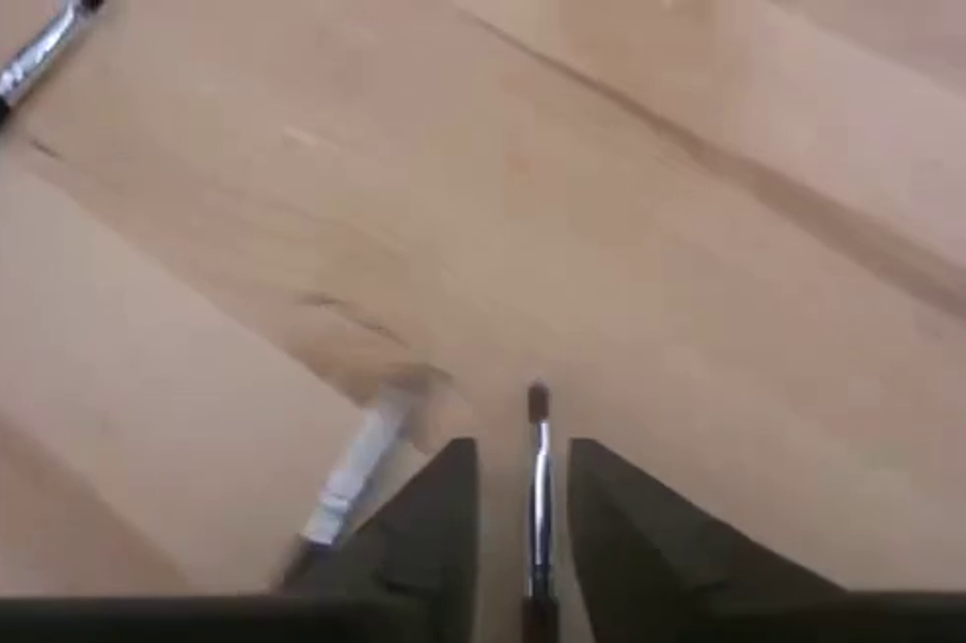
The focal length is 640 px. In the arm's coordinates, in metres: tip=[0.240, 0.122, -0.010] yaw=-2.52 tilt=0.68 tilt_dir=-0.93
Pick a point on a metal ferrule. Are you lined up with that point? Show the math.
Metal ferrule: at (22, 75)
Where the gripper would land if lowered straight down: (523, 472)
Gap right in the image ≈ -0.115 m
Gap up in the image ≈ 0.091 m
Image right, in the arm's axes = (cos(yaw), sin(yaw)) = (cos(-2.52), sin(-2.52)) = (-0.813, -0.582)
Image up, in the arm's axes = (-sin(yaw), cos(yaw)) = (0.582, -0.813)
Move = gap right × image right + gap up × image up = -0.115 × (-0.813, -0.582) + 0.091 × (0.582, -0.813) = (0.146, -0.007) m
New position = tip + move = (0.240, 0.122) + (0.146, -0.007) = (0.386, 0.115) m
Length of the move = √(0.146² + (-0.007)²) = 0.146 m
Lined up (within 0.02 m)? 0.146 ≥ 0.02, so no
